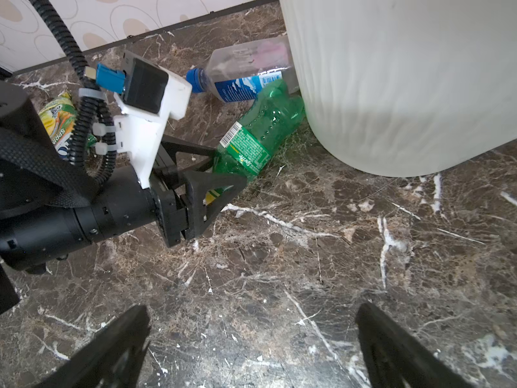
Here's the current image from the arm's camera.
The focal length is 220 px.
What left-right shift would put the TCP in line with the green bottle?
Should be 4 millimeters to the right.
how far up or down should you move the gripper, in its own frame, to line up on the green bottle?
Moving 28 millimeters up aligns it.
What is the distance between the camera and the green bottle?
Depth: 248 millimeters.
